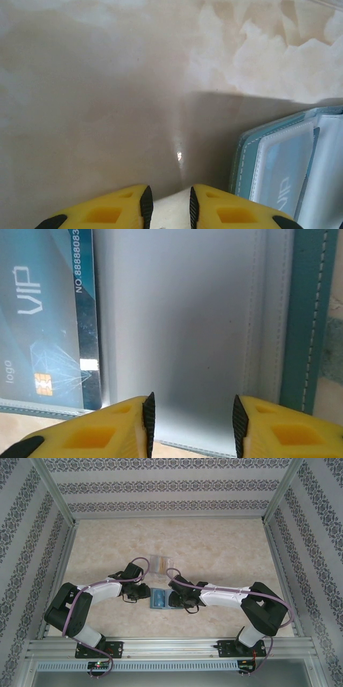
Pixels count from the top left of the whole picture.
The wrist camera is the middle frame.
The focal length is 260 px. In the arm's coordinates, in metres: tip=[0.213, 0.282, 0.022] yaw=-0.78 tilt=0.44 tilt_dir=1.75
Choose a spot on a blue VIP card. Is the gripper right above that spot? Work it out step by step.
Blue VIP card: pixel (40, 314)
Spot straight below the gripper: (199, 400)
Error right in the image ≈ -0.068 m
Error up in the image ≈ 0.030 m
Image right, in the arm's axes = (cos(yaw), sin(yaw)) = (cos(-0.78), sin(-0.78)) = (0.711, -0.703)
Image up, in the arm's axes = (-sin(yaw), cos(yaw)) = (0.703, 0.711)
Move = error right × image right + error up × image up = -0.068 × (0.711, -0.703) + 0.030 × (0.703, 0.711) = (-0.027, 0.069) m
Target = tip + move = (0.213, 0.282) + (-0.027, 0.069) = (0.186, 0.351) m
Length of the move = √((-0.027)² + 0.069²) = 0.074 m
Lined up (within 0.02 m)? 0.074 ≥ 0.02, so no
